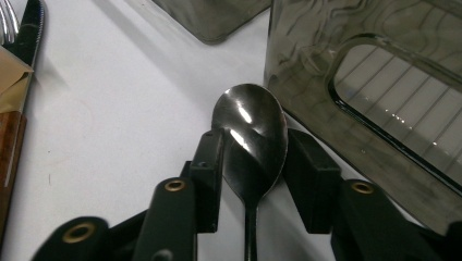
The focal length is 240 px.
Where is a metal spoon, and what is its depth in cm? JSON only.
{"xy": [247, 111], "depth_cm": 9.0}
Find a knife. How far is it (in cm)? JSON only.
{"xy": [24, 47], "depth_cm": 14.6}
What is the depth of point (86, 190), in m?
0.110
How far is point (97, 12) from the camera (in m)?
0.163
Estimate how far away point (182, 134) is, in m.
0.120
